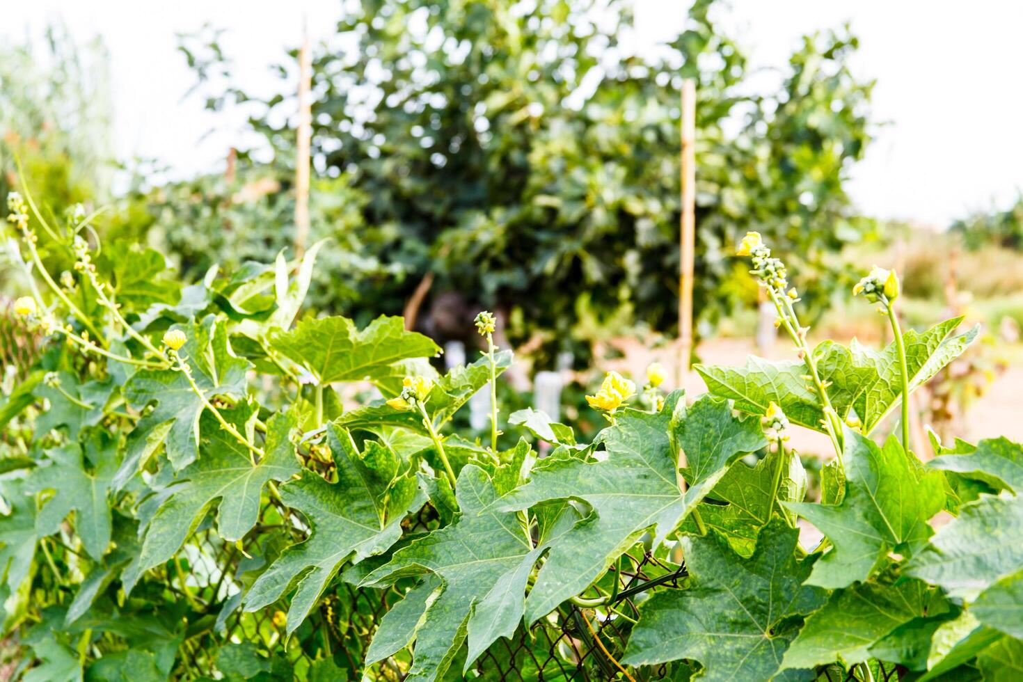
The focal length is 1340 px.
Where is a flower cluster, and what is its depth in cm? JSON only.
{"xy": [764, 263], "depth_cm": 103.4}
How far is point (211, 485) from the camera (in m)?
1.367
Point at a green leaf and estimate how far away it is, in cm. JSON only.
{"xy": [840, 374], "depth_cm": 107.9}
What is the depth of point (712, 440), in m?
1.033
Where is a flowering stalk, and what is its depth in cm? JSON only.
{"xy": [791, 322], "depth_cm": 103.6}
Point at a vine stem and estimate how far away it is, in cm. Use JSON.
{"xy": [809, 362], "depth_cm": 101.9}
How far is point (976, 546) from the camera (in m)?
0.892
